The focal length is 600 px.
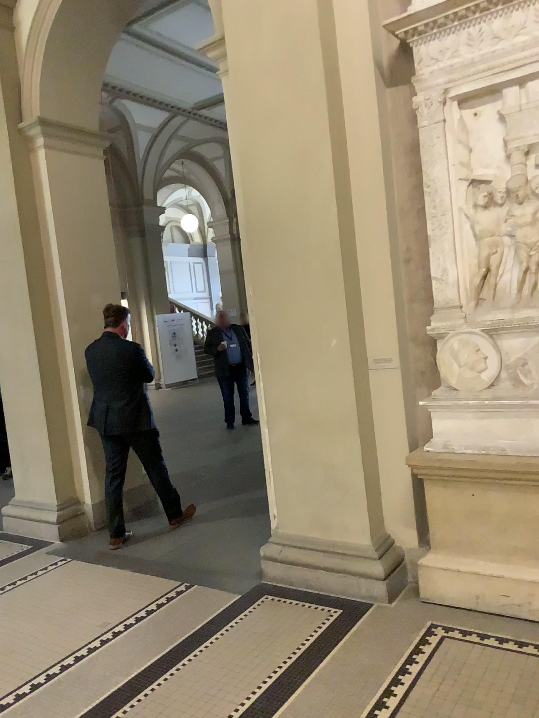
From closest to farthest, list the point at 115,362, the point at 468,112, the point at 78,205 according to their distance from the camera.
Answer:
the point at 468,112 < the point at 115,362 < the point at 78,205

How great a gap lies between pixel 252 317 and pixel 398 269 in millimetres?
867

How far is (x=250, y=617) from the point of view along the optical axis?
10.1 feet

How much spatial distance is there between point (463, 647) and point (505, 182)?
2123 mm

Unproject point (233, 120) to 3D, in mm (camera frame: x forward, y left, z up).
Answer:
(3383, 212, 1337)

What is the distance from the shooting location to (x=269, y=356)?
11.2 feet

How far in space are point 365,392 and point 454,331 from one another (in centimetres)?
58

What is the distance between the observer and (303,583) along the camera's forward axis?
11.0 ft

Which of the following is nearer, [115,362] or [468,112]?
[468,112]

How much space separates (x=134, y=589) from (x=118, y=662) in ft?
2.52

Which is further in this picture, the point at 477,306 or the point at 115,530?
the point at 115,530

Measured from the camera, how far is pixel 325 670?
8.29 feet

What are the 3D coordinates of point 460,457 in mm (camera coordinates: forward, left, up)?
(2934, -931, -492)

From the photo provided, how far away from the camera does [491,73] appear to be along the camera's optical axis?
278 cm

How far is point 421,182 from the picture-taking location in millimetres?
3148

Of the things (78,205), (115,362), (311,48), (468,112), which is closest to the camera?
(468,112)

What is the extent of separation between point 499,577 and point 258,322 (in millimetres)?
1811

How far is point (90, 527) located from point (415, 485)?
274 cm

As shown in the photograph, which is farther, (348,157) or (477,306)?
(348,157)

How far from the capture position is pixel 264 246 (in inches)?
134

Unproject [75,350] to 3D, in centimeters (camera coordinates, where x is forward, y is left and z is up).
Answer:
(476, 155, 5)

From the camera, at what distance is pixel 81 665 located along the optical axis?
2797mm

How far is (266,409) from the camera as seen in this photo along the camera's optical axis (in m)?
3.49
